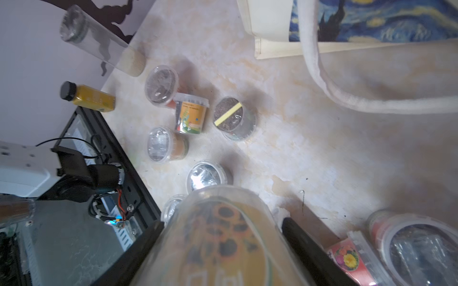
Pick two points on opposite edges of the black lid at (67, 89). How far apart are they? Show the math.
Real span ≈ 4.1 cm
Edge pixels: (65, 99), (70, 82)
Span in pixels = √((70 - 65)² + (99 - 82)²) = 18 px
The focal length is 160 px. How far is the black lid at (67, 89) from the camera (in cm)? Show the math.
Depth = focal length × real span / span in pixels = 160 × 4.1 / 18 = 36.4 cm
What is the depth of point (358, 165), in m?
0.23
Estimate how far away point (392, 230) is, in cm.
16.3
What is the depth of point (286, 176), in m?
0.27
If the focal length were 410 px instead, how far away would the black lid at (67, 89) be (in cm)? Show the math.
Depth = focal length × real span / span in pixels = 410 × 4.1 / 18 = 93.4 cm
